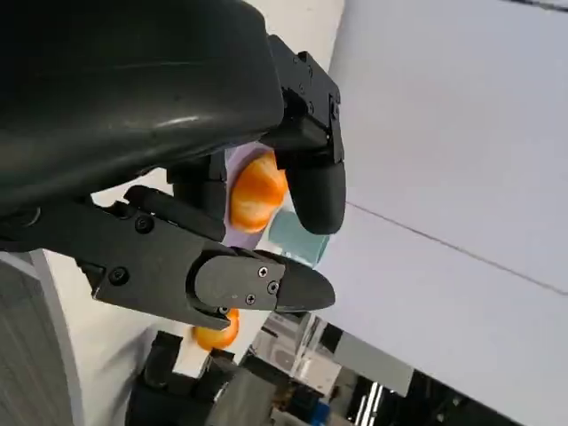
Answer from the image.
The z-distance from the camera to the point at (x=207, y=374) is 361 millimeters.
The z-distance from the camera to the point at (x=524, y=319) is 676 millimeters.
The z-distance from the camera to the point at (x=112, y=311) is 279 millimeters.
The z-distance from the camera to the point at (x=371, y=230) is 752 millimeters.
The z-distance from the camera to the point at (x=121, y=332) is 304 millimeters.
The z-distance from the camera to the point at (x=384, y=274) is 791 millimeters.
